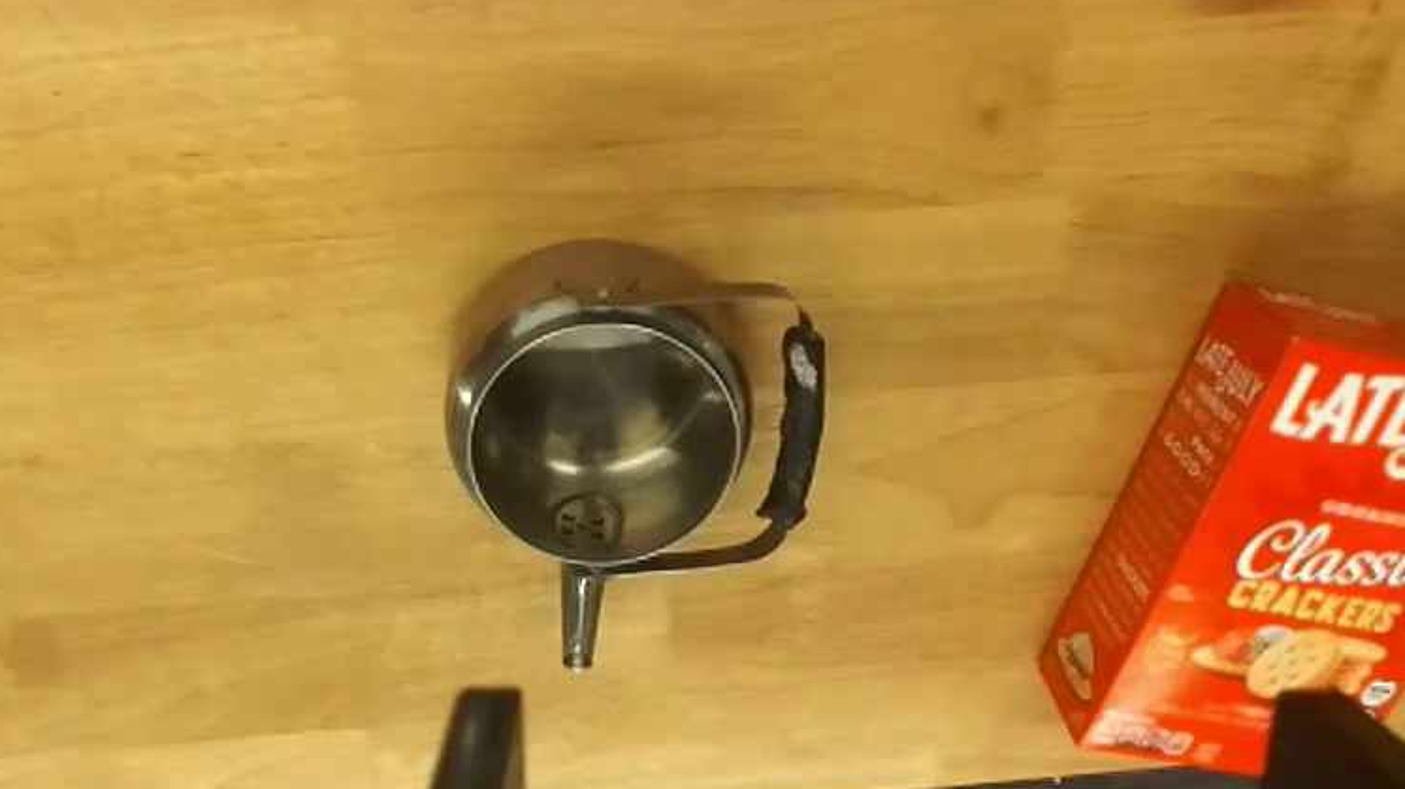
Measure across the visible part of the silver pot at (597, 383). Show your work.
Actual size ~ 14.7 cm
Opposite edges: (479, 504), (807, 318)
Size in pixels = sqrt((807 - 479)**2 + (504 - 318)**2) = 377 px
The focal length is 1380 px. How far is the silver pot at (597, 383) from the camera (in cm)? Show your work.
Depth = focal length * actual size / size in pixels = 1380 * 14.7 / 377 = 53.8 cm
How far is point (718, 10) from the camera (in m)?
0.481
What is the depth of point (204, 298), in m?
0.526
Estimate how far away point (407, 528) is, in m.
0.591
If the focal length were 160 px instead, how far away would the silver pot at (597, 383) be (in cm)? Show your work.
Depth = focal length * actual size / size in pixels = 160 * 14.7 / 377 = 6.2 cm
